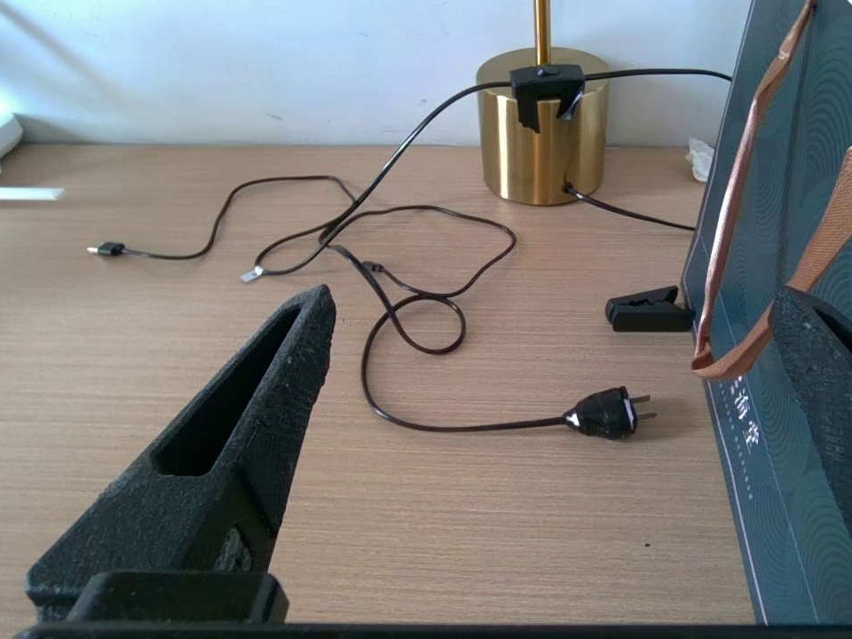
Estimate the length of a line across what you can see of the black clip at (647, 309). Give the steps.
Actual size ~ 6.3 cm
Edges: (605, 309), (690, 309)
Size in pixels = 690 - 605 = 85 px
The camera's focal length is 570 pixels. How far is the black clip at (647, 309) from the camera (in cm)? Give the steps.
Depth = focal length * actual size / size in pixels = 570 * 6.3 / 85 = 42.2 cm
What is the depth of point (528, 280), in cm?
47.9
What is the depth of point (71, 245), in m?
0.52
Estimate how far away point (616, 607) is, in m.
0.30
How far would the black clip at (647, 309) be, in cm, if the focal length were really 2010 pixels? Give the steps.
Depth = focal length * actual size / size in pixels = 2010 * 6.3 / 85 = 149.0 cm
